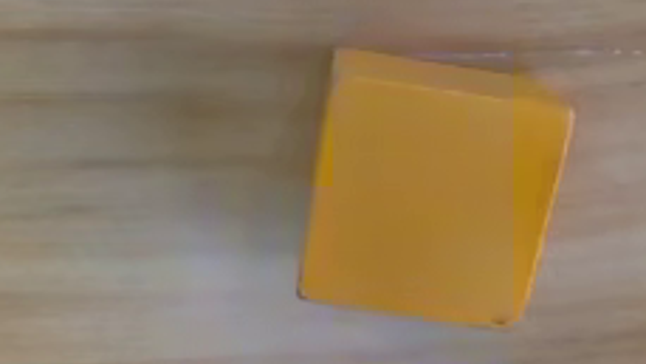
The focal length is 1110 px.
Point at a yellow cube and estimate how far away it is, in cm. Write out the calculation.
Pixel: (441, 159)
Edge pixels: (318, 172), (549, 208)
Size in the image = sqrt((549 - 318)**2 + (208 - 172)**2) = 234 px
Actual size ~ 3.8 cm
Distance = focal length * actual size / size in the image = 1110 * 3.8 / 234 = 18.0 cm
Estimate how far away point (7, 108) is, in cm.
21.7
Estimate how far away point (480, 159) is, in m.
0.180
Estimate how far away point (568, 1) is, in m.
0.208
